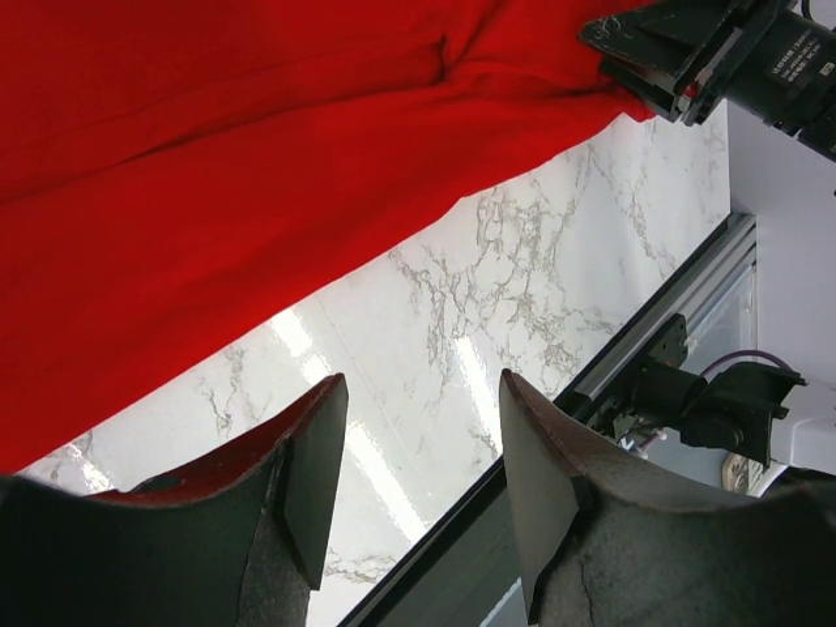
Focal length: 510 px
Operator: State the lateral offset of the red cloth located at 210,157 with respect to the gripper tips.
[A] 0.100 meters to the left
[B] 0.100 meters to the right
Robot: A
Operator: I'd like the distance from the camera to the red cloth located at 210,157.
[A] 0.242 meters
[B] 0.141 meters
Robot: A
